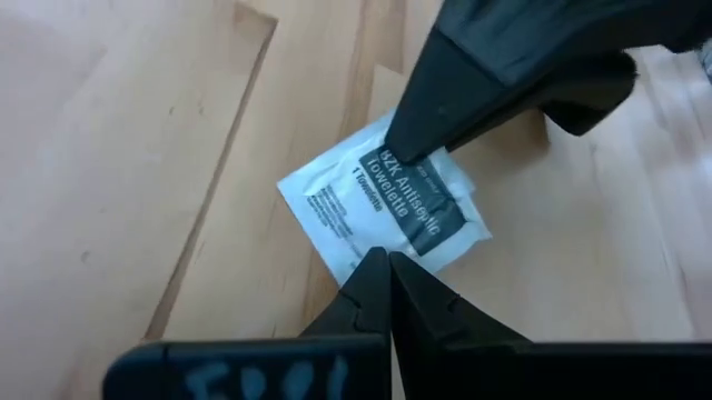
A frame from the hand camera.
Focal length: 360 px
What's the additional depth of the spot at pixel (551, 293) compared with the spot at pixel (334, 180)? I need it in m.
0.032m

Of the spot at pixel (17, 343) and the spot at pixel (20, 73), which lies nearer to the camera?
the spot at pixel (17, 343)

How far does the spot at pixel (423, 273) sit from the spot at pixel (334, 180)? I need it in m.
0.043m

Let me know the depth of the spot at pixel (423, 273). I need it in m.
0.089m

Tell me how far into the scene the spot at pixel (168, 232) sits, measured from the camera. I need it in m.
0.098m

